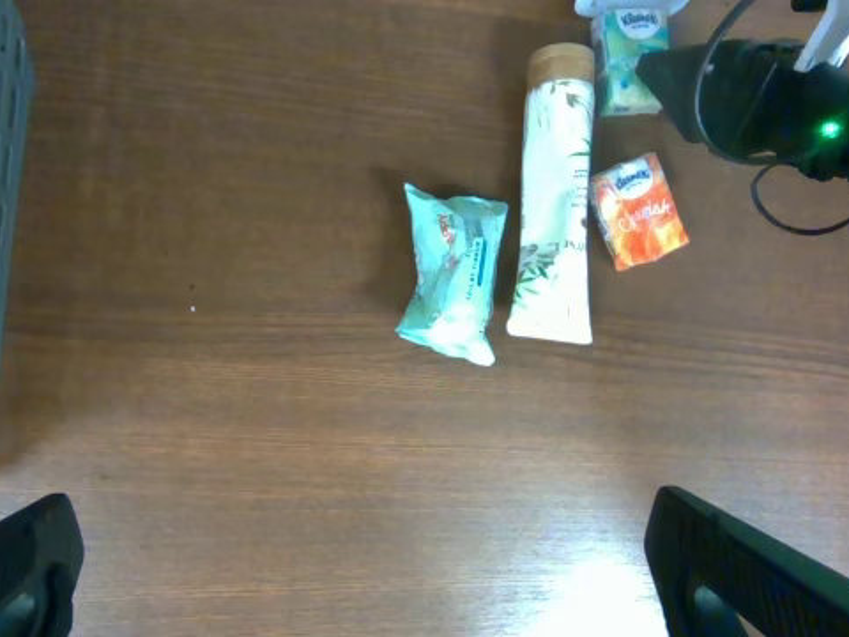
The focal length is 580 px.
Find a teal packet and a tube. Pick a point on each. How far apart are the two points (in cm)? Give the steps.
Teal packet: pixel (458, 223), depth ~ 38.9 cm
Tube: pixel (549, 317), depth ~ 40.1 cm
Gap across the image ~ 9.1 cm
Depth gap = 40.1 - 38.9 = 1.2 cm
Total distance = sqrt(gap across the image**2 + depth gap**2) = sqrt(9.1**2 + 1.2**2) = 9.2 cm
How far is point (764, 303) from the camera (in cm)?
47.4
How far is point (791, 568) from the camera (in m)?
0.07
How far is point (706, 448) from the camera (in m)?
0.46
